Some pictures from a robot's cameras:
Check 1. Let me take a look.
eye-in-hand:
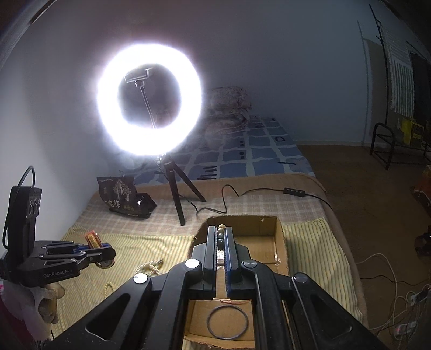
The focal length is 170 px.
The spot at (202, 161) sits 82.2 cm from the camera.
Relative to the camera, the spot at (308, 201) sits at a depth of 43.3 cm.
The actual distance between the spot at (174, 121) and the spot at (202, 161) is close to 48.0 cm.
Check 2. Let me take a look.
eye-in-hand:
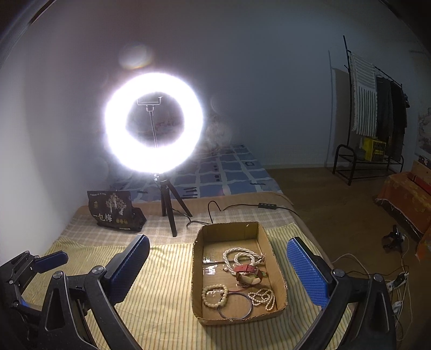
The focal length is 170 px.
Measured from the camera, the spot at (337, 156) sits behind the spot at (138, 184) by 60.1 cm.
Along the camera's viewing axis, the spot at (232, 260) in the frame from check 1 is 8.0 cm out.
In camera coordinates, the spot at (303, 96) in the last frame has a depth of 147.3 cm.
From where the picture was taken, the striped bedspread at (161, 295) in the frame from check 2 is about 30.4 cm away.
